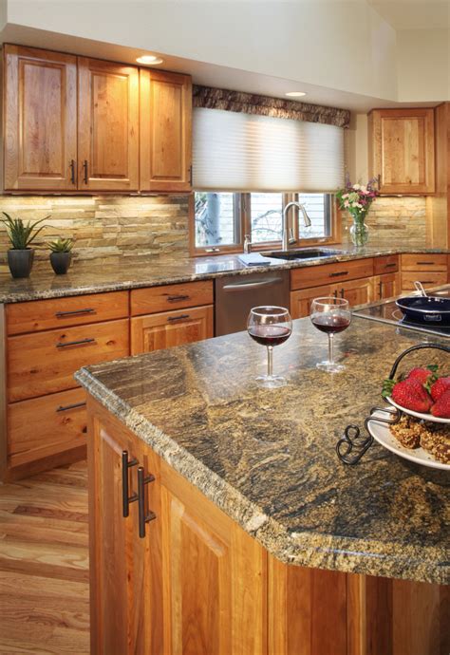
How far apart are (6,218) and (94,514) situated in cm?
234

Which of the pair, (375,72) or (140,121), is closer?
(140,121)

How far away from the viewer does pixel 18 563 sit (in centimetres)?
218

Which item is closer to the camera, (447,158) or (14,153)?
(14,153)

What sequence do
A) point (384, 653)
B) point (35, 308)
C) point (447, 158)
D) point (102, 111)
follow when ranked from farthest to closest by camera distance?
1. point (447, 158)
2. point (102, 111)
3. point (35, 308)
4. point (384, 653)

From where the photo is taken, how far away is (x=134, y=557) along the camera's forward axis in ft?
3.99

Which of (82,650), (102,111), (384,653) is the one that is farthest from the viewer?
(102,111)

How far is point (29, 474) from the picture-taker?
113 inches

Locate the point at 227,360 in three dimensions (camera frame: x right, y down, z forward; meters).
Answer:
(0.01, 0.09, 1.59)

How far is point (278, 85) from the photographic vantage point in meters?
4.07

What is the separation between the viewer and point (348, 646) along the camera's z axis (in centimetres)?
92

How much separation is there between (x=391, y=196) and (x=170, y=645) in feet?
16.2

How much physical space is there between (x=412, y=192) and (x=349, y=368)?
4110 millimetres

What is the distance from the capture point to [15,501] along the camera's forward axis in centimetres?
262

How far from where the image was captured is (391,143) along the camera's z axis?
5.07 meters

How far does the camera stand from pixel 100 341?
299cm

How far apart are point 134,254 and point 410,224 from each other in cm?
296

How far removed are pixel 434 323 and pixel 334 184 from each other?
3630 mm

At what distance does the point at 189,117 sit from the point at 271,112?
1124mm

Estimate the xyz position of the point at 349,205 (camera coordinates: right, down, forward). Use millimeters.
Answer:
(1107, -1082, 4957)

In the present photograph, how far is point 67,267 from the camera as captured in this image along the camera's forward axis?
3.36m

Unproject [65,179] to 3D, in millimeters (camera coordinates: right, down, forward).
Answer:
(-894, -825, 3125)
